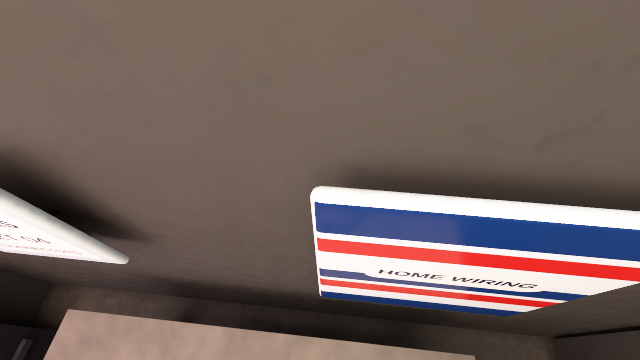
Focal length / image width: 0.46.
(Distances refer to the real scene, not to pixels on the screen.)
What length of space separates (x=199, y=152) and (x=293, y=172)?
0.451ft

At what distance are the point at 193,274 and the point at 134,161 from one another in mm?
827

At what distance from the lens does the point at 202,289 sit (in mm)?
1454

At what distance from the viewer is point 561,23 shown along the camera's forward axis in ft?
0.754

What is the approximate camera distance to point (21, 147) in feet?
1.554

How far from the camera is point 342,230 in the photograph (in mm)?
411

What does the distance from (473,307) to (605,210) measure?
1.688 feet

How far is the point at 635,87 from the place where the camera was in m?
0.270

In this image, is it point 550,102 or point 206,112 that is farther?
point 206,112

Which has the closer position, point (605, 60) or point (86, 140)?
point (605, 60)

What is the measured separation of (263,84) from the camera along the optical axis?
0.312m

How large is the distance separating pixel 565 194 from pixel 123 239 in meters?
1.012

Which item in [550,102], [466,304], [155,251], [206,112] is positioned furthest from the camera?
[155,251]

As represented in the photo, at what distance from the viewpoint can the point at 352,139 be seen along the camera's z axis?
1.225ft

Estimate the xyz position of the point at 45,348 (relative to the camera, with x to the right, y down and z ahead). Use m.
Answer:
(-1.415, 0.868, 1.558)

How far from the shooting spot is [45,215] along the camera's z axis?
1.759ft

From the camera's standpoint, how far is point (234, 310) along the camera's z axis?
5.671 feet

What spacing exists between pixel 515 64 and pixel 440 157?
0.143 m

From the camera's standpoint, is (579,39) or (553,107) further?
(553,107)

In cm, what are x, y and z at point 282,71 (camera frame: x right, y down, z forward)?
(-3.7, -10.6, 29.6)

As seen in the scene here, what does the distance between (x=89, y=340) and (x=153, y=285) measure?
489 mm

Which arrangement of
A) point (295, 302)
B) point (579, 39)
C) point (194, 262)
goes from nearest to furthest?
1. point (579, 39)
2. point (194, 262)
3. point (295, 302)

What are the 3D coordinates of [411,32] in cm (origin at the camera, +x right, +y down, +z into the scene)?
(7.5, -12.1, 24.8)
